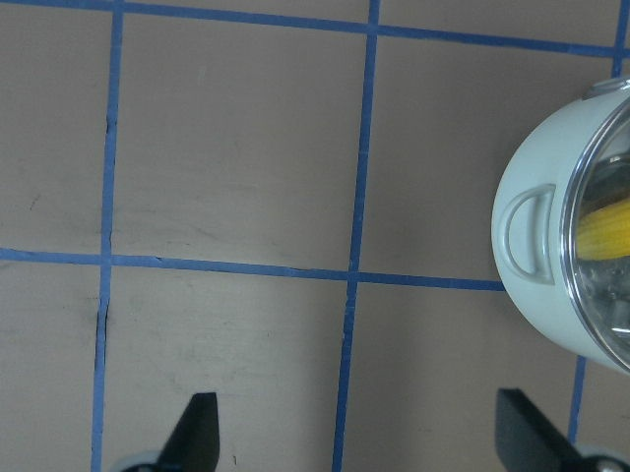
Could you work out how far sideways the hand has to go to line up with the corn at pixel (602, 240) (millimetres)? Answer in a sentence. The side-to-side move that centers the gripper on the corn at pixel (602, 240) is 221 millimetres right.
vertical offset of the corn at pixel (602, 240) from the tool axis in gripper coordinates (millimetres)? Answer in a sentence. For the arm to point straight at the corn at pixel (602, 240), its up/down shift in the end effector's frame is 33 millimetres up.
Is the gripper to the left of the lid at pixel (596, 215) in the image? Yep
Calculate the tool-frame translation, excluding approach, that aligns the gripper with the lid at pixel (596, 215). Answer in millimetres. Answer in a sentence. The in-plane displacement from the gripper axis to the lid at pixel (596, 215) amounts to 222 millimetres right and 52 millimetres up.
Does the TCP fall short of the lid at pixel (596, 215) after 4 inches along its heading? Yep
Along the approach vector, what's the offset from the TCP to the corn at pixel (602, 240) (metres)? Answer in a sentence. The axial distance from the jaws to the corn at pixel (602, 240) is 0.215 metres.
